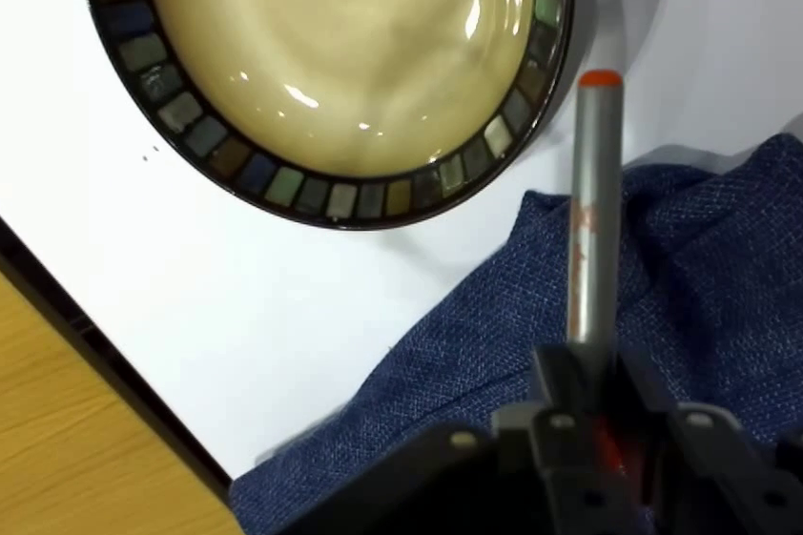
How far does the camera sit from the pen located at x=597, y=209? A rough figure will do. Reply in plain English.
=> The depth of the pen located at x=597, y=209 is 6 in.
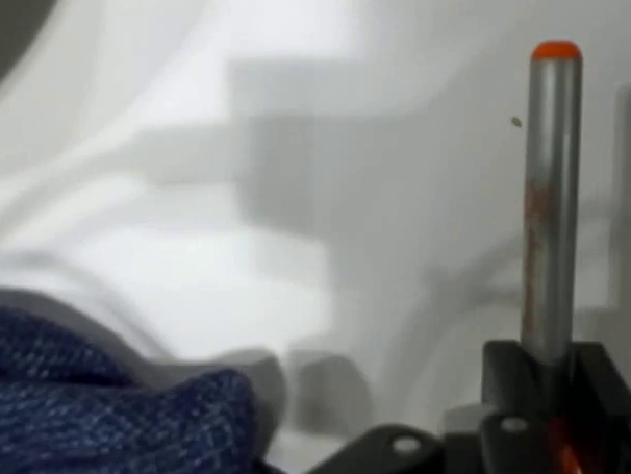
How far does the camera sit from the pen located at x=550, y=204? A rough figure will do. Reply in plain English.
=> The depth of the pen located at x=550, y=204 is 6 in.
